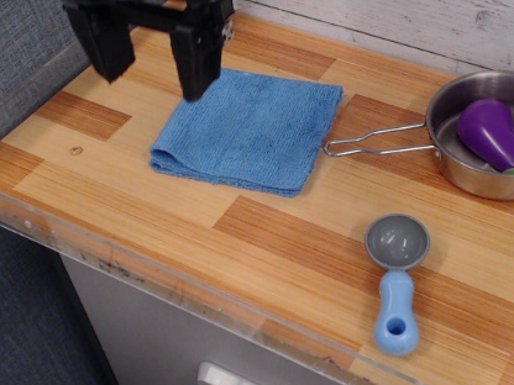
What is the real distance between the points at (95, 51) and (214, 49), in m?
0.066
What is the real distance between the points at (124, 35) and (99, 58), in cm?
2.3
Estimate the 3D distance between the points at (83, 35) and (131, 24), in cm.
2.9
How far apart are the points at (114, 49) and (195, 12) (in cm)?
7.5
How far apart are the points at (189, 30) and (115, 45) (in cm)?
7.4
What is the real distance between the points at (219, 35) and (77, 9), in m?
0.081
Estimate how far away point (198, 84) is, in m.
0.396
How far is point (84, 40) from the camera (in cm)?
40.8
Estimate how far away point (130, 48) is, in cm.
43.8
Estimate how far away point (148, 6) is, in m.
0.394
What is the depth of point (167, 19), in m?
0.385
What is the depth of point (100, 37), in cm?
41.1
